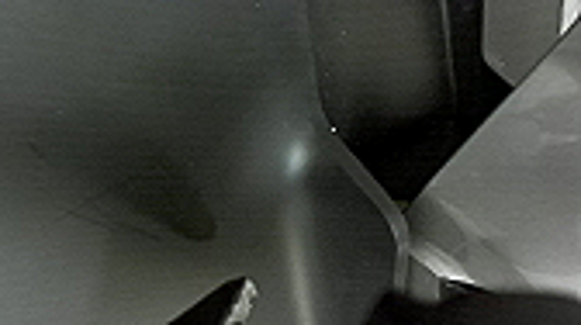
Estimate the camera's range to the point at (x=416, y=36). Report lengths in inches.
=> approx. 10.0 inches
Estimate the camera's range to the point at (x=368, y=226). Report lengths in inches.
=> approx. 6.0 inches
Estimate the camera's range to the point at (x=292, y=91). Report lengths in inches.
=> approx. 5.9 inches
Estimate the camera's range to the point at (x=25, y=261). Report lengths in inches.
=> approx. 3.8 inches
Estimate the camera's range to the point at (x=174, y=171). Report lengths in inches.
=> approx. 4.8 inches
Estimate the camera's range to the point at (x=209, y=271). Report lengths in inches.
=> approx. 5.5 inches
